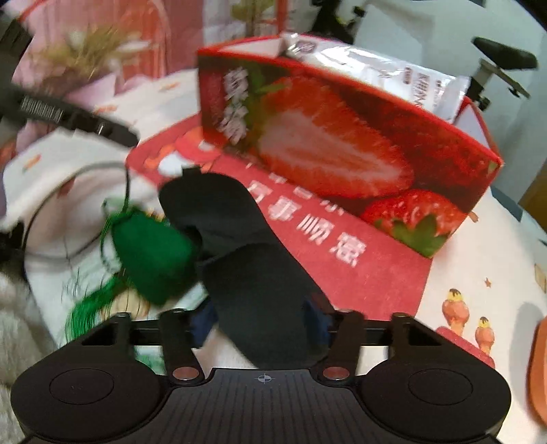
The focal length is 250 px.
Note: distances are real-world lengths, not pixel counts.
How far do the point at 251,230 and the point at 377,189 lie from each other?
11.8 cm

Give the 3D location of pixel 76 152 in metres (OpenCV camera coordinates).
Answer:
(-0.294, -0.140, 0.311)

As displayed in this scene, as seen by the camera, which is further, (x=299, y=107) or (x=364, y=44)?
(x=364, y=44)

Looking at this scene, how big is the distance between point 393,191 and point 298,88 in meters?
0.120

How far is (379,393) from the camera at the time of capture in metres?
0.045

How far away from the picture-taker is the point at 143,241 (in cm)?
15.9

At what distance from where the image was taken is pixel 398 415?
0.037m

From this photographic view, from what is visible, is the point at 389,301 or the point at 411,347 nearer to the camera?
the point at 411,347

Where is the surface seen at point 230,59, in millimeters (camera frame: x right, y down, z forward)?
(-30, -174, 201)

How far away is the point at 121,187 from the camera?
26.2 centimetres

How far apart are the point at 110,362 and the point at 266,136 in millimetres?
241

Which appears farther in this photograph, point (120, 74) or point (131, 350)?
point (120, 74)

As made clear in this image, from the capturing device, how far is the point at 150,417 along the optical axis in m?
0.039

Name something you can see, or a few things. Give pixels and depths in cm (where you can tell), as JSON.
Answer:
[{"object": "black eye mask", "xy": [246, 259]}, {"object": "green tasselled pouch", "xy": [150, 252], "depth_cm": 15.8}, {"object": "box", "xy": [342, 136], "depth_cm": 19.7}]

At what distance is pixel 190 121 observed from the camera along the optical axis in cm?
35.4

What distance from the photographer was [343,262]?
21.5 cm

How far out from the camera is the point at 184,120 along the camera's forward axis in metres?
0.357

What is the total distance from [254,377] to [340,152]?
0.664 feet
